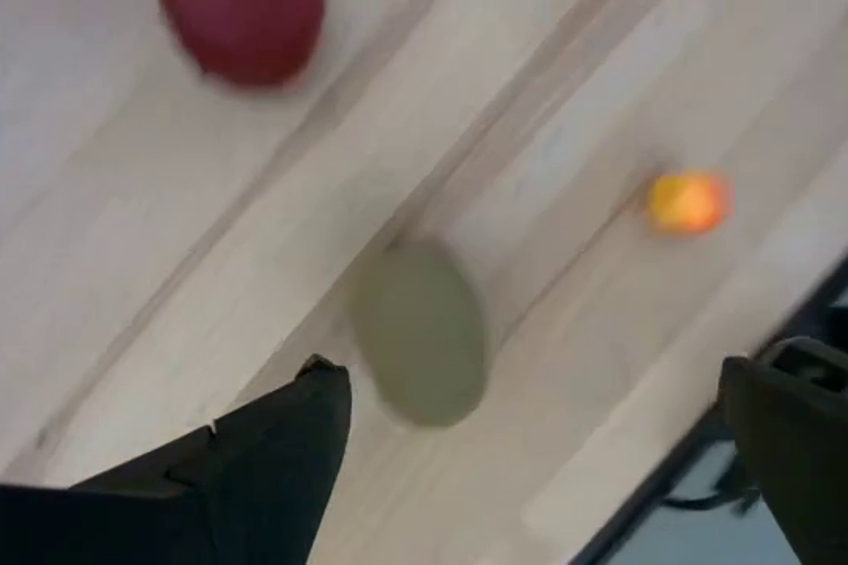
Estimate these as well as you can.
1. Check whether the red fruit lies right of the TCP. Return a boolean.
false
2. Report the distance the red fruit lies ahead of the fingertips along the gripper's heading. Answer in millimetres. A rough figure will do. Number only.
60
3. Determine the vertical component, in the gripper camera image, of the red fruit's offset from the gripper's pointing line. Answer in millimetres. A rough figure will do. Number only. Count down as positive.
-73
